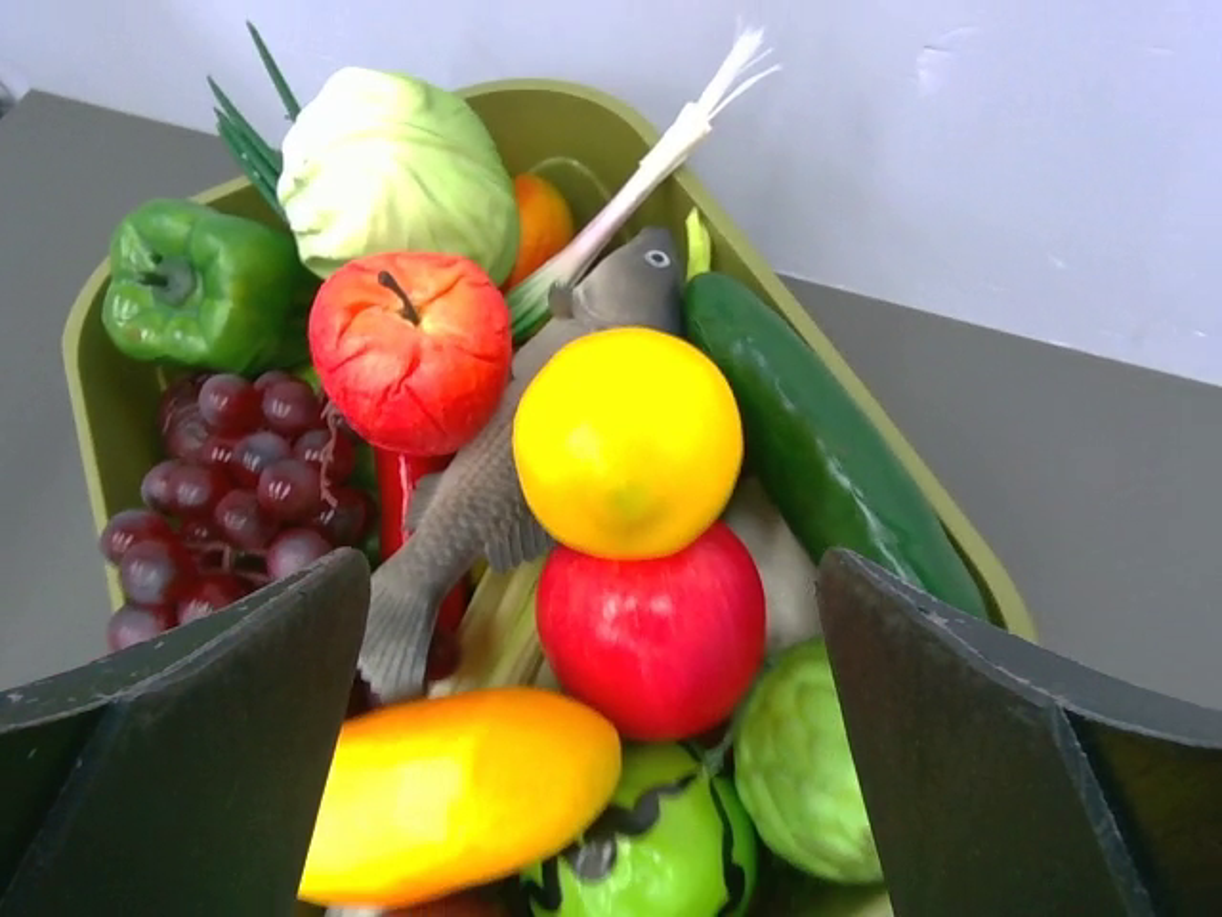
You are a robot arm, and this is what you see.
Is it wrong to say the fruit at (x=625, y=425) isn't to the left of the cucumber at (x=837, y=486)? Yes.
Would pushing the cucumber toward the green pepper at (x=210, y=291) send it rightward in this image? No.
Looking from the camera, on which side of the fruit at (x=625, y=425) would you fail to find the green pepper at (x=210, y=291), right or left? Right.
